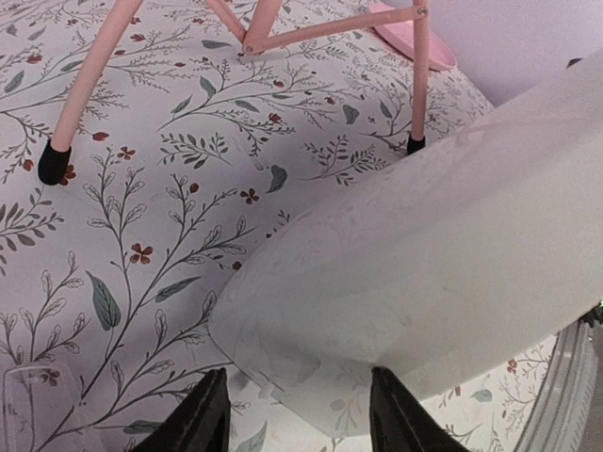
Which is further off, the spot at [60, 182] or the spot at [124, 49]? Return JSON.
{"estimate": "spot at [124, 49]"}
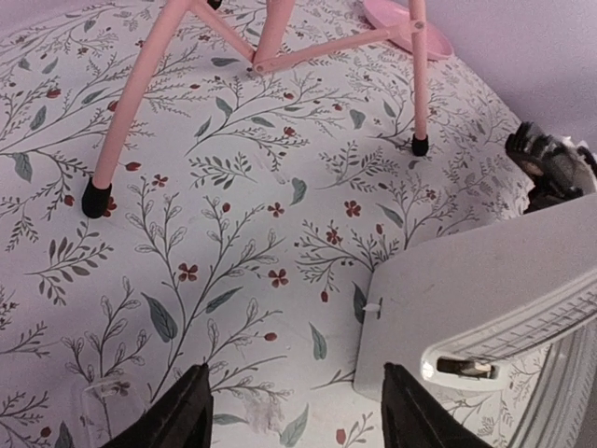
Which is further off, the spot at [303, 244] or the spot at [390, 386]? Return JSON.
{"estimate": "spot at [303, 244]"}
